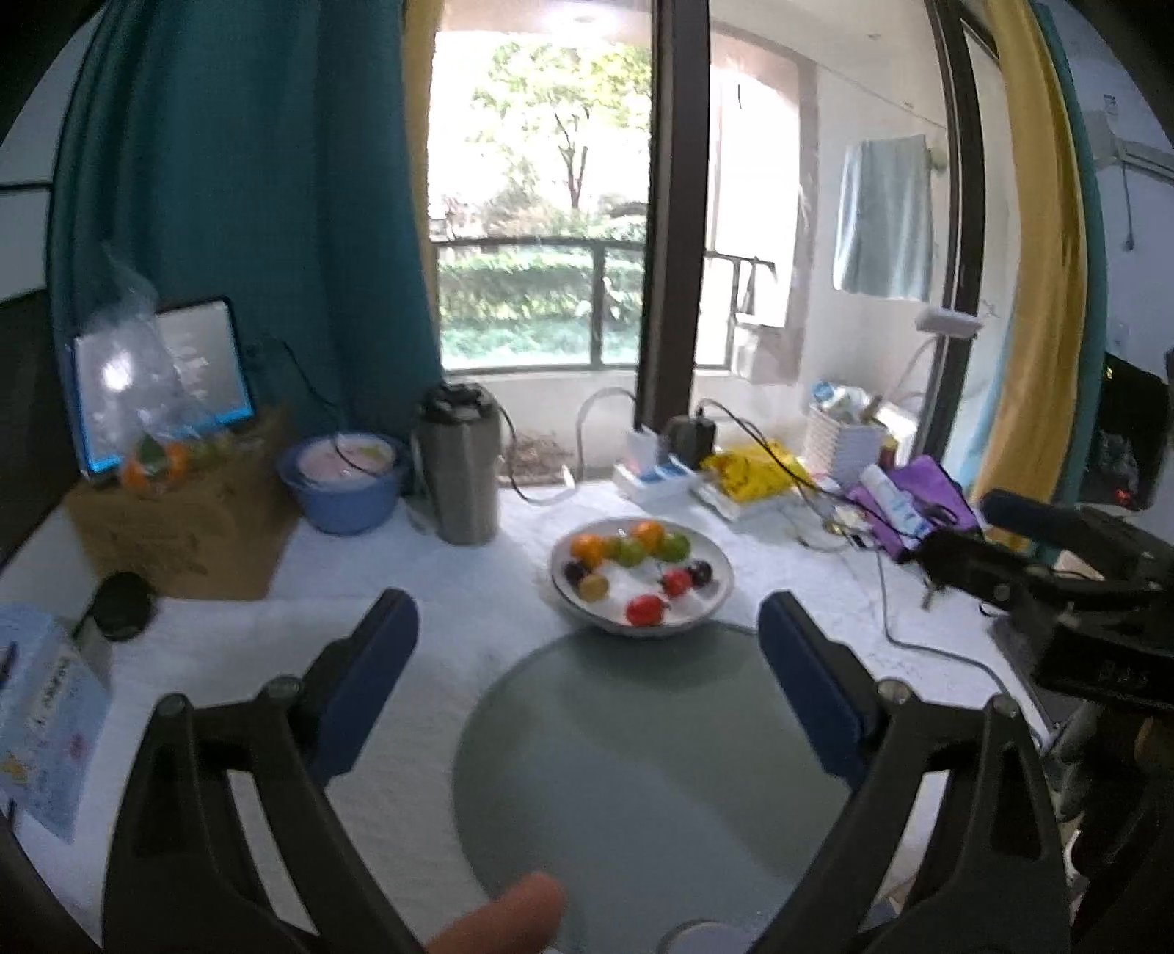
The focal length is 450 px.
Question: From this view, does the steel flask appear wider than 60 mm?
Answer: Yes.

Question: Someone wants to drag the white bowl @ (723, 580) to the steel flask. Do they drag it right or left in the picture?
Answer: left

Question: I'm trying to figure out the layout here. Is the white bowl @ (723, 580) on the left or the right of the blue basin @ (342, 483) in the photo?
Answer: right

